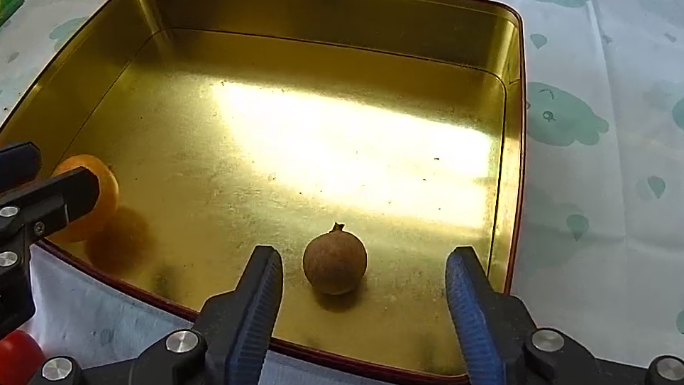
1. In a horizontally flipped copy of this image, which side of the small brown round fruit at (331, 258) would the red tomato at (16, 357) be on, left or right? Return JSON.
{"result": "right"}
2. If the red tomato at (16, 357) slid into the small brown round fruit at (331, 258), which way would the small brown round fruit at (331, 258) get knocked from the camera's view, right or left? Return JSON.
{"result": "right"}
